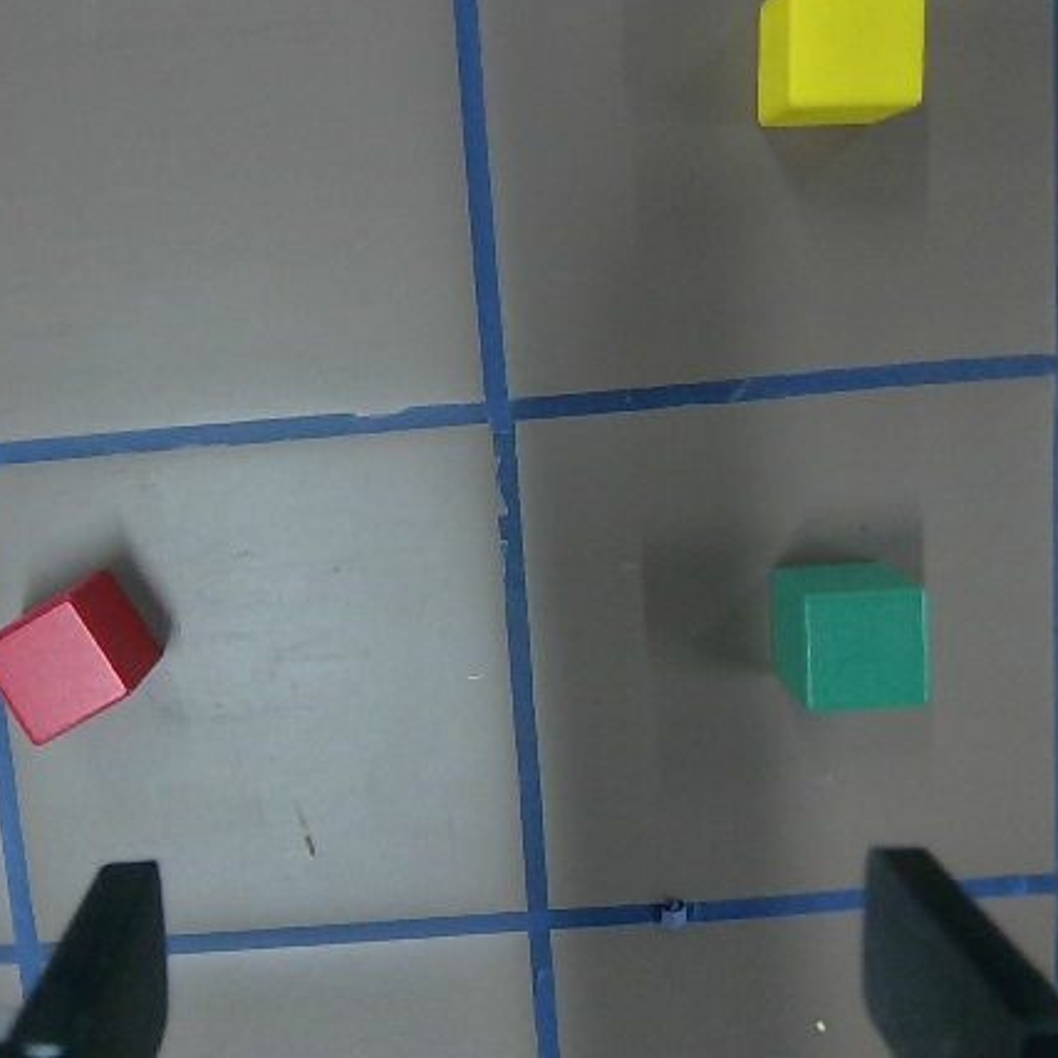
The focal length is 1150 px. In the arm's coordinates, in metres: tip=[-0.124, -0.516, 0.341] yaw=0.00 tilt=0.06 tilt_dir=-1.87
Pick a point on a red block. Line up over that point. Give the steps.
Red block: at (80, 650)
Going straight down, the gripper lands at: (457, 471)
Error right in the picture: about -0.156 m
Error up in the picture: about -0.066 m
Picture right, in the arm's axes = (cos(yaw), sin(yaw)) = (cos(0.00), sin(0.00)) = (1.000, 0.000)
Picture up, in the arm's axes = (-sin(yaw), cos(yaw)) = (0.000, 1.000)
Move = error right * picture right + error up * picture up = -0.156 * (1.000, 0.000) + (-0.066) * (0.000, 1.000) = (-0.156, -0.066) m
Target = tip + move = (-0.124, -0.516) + (-0.156, -0.066) = (-0.280, -0.582) m
Length of the move = sqrt((-0.156)^2 + (-0.066)^2) = 0.169 m
Lined up before the move (within 0.02 m)? 0.169 >= 0.02, so no
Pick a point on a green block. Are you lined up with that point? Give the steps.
Green block: at (851, 618)
Going straight down, the gripper lands at: (457, 471)
Error right in the picture: about 0.156 m
Error up in the picture: about -0.051 m
Picture right, in the arm's axes = (cos(yaw), sin(yaw)) = (cos(0.00), sin(0.00)) = (1.000, 0.000)
Picture up, in the arm's axes = (-sin(yaw), cos(yaw)) = (0.000, 1.000)
Move = error right * picture right + error up * picture up = 0.156 * (1.000, 0.000) + (-0.051) * (0.000, 1.000) = (0.156, -0.051) m
Target = tip + move = (-0.124, -0.516) + (0.156, -0.051) = (0.032, -0.567) m
Length of the move = sqrt(0.156^2 + (-0.051)^2) = 0.164 m
Lined up (within 0.02 m)? 0.164 >= 0.02, so no
